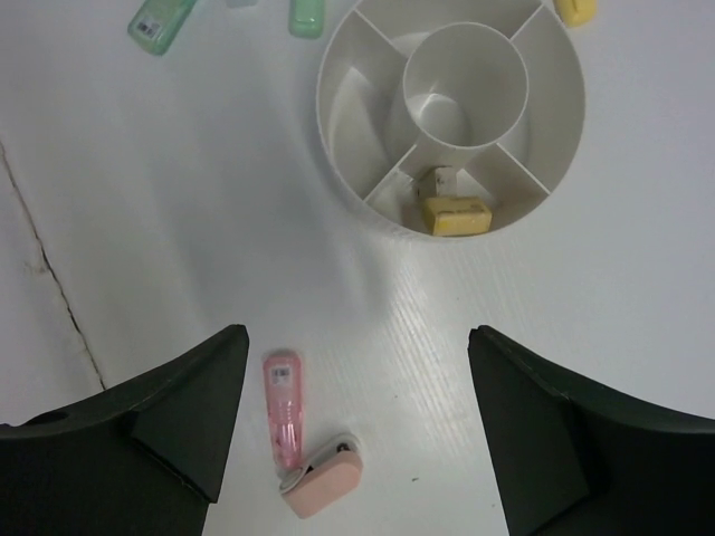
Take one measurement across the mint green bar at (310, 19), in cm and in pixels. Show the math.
True size ≈ 2.3 cm
Edges: (291, 19), (323, 19)
Size in pixels = 323 − 291 = 32 px
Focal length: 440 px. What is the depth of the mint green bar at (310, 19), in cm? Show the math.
Distance from the camera = focal length × true size ÷ size in pixels = 440 × 2.3 ÷ 32 = 31.6 cm
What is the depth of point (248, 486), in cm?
32.7
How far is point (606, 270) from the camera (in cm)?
33.6
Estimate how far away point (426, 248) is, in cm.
32.8
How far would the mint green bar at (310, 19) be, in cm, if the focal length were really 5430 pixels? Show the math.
Distance from the camera = focal length × true size ÷ size in pixels = 5430 × 2.3 ÷ 32 = 390.3 cm
